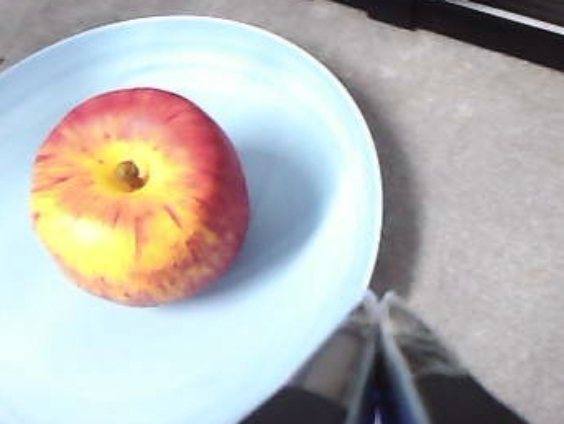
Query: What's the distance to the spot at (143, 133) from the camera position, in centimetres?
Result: 25.2 centimetres
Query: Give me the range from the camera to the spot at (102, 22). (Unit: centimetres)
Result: 37.9 centimetres
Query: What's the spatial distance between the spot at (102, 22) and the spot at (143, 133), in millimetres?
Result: 150 millimetres
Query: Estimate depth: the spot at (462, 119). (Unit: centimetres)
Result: 30.3 centimetres
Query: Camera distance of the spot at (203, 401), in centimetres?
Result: 27.1 centimetres
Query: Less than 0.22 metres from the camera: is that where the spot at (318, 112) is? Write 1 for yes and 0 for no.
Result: 0
